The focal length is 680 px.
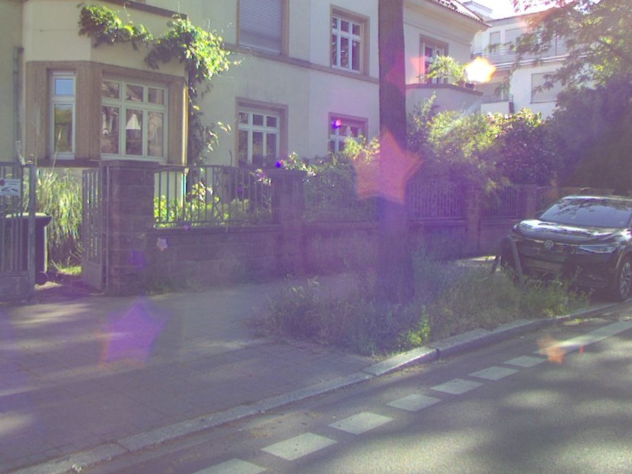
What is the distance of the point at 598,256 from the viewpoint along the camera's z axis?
11.4 metres

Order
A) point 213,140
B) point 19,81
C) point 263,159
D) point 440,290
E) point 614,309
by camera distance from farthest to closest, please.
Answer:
1. point 263,159
2. point 213,140
3. point 19,81
4. point 614,309
5. point 440,290

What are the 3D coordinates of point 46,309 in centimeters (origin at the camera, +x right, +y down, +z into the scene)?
(-307, 81, 746)

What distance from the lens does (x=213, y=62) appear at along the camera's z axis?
15.4m

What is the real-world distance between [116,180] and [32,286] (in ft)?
7.05

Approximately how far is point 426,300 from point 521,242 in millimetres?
2840

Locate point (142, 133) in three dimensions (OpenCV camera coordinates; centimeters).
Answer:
(-458, -263, 1743)

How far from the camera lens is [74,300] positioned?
8.22 m

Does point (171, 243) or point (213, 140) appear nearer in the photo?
point (171, 243)

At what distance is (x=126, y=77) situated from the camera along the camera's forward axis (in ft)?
44.2

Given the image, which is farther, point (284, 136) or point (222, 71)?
point (284, 136)

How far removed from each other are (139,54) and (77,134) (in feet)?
7.08

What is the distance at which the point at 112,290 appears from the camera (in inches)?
351

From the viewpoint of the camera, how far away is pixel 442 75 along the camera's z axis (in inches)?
951

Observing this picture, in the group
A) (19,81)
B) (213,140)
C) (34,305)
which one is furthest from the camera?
(213,140)

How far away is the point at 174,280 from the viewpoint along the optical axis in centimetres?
971

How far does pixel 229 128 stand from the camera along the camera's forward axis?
17.4 m

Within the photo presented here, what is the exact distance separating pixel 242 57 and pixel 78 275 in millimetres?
9211

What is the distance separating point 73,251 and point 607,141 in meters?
22.8

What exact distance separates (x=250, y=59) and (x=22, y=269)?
36.8ft

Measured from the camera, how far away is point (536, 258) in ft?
32.9

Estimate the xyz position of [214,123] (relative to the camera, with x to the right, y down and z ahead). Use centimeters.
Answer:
(-257, -273, 1685)

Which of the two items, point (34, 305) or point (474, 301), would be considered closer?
point (34, 305)
